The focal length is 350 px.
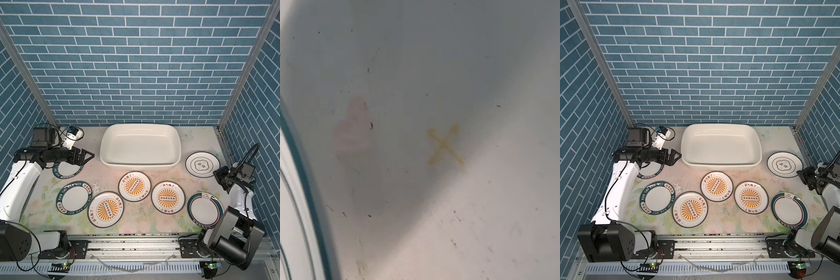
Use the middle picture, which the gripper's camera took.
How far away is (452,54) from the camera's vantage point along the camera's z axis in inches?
7.89

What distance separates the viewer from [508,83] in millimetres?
186

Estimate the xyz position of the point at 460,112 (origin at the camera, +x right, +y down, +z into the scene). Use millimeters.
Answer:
(19, -13, 198)

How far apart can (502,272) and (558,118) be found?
7.4cm

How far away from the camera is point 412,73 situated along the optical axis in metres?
0.21

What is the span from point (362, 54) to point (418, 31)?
0.04m

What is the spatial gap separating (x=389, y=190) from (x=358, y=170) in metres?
0.03

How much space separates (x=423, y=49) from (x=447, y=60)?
0.054ft

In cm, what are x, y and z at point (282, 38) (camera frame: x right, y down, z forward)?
(-11.3, -7.7, 27.5)

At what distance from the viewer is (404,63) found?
8.48 inches

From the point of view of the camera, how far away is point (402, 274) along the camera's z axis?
8.41 inches

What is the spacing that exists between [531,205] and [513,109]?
4.3cm

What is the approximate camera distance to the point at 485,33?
19.2 cm

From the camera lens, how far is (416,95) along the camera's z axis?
211mm

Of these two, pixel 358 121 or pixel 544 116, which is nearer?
pixel 544 116

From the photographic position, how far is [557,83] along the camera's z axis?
0.17 meters

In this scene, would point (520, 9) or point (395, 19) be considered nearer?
point (520, 9)

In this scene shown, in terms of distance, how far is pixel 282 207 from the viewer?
122mm

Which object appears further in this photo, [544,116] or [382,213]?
[382,213]

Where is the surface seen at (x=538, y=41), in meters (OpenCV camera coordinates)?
(0.051, -0.041, 0.180)

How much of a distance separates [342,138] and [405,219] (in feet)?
0.23
